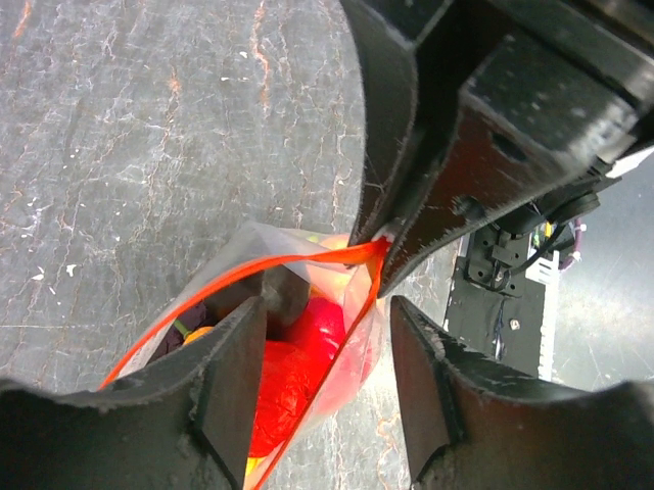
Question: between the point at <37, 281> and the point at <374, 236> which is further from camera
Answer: The point at <37, 281>.

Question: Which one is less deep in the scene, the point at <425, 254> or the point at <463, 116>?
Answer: The point at <463, 116>.

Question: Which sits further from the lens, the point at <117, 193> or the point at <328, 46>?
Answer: The point at <328, 46>.

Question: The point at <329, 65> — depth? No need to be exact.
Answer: 51 cm.

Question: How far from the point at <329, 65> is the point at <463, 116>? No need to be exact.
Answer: 49 cm.

